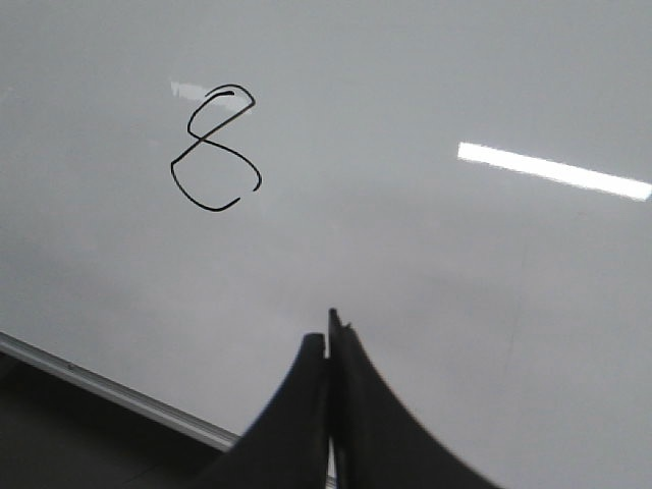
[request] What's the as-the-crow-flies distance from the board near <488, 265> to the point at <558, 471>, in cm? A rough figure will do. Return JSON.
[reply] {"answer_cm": 14}
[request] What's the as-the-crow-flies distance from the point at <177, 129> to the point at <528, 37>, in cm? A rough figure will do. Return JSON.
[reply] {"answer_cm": 27}
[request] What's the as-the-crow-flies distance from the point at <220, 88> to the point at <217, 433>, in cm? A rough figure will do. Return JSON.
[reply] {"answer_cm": 29}
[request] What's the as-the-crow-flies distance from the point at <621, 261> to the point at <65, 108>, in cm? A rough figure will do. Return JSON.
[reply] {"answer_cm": 45}
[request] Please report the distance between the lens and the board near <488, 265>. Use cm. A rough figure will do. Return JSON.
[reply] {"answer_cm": 34}
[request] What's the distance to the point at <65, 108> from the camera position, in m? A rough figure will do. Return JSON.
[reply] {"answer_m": 0.44}
